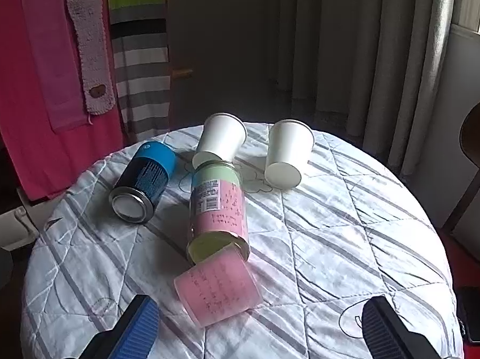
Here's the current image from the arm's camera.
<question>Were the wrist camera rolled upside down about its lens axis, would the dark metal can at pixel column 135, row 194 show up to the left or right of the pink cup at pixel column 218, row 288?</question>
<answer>right</answer>
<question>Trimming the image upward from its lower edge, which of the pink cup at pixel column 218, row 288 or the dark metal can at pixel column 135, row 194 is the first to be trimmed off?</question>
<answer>the pink cup</answer>
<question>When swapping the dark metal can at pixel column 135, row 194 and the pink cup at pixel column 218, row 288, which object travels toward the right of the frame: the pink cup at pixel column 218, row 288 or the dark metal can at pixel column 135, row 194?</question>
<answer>the dark metal can</answer>
